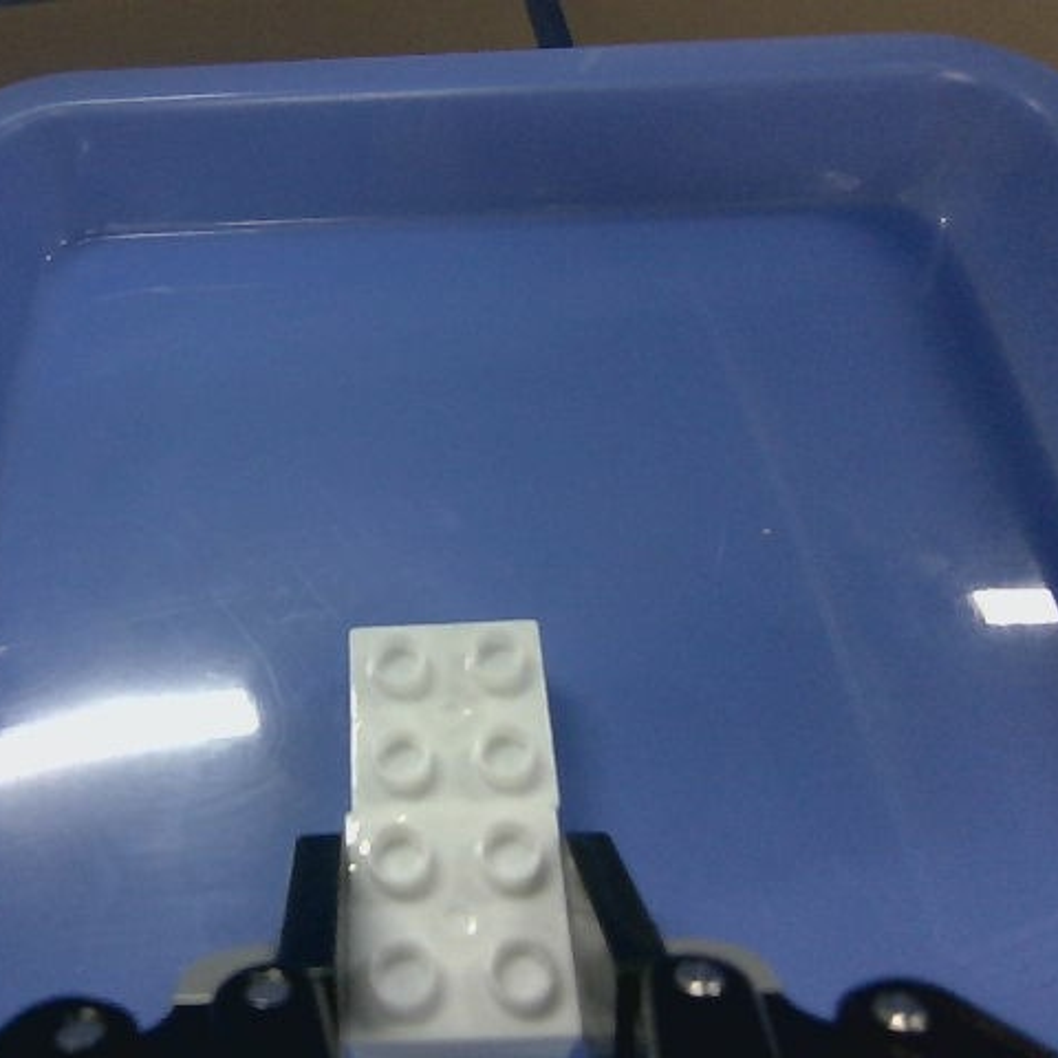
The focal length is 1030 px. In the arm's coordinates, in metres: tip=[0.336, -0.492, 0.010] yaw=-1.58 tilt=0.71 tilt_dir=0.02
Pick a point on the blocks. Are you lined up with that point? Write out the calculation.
Blocks: pixel (459, 772)
Spot straight below the gripper: (452, 898)
Error right in the image ~ 0.002 m
Error up in the image ~ 0.016 m
Image right, in the arm's axes = (cos(yaw), sin(yaw)) = (cos(-1.58), sin(-1.58)) = (-0.009, -1.000)
Image up, in the arm's axes = (-sin(yaw), cos(yaw)) = (1.000, -0.009)
Move = error right * image right + error up * image up = 0.002 * (-0.009, -1.000) + 0.016 * (1.000, -0.009) = (0.016, -0.002) m
New position = tip + move = (0.336, -0.492) + (0.016, -0.002) = (0.352, -0.494) m
Distance to move = sqrt(0.016**2 + (-0.002)**2) = 0.016 m
Lined up (within 0.02 m)? 0.016 < 0.02, so yes
